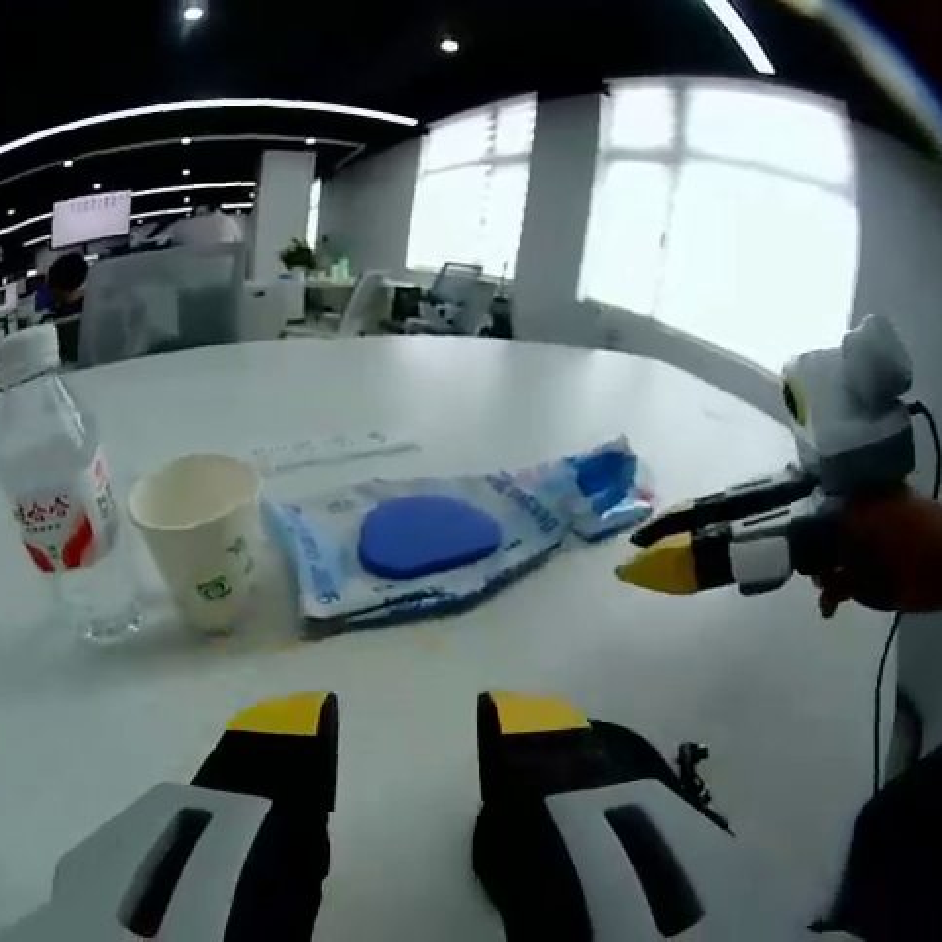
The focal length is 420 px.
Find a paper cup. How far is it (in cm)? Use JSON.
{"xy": [195, 509], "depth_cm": 21.2}
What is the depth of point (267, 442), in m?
0.40
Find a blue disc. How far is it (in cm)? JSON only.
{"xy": [420, 534], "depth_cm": 27.6}
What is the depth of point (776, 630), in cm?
22.4
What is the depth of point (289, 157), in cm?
361.3
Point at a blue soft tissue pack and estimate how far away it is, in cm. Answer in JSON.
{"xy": [591, 495], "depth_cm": 34.1}
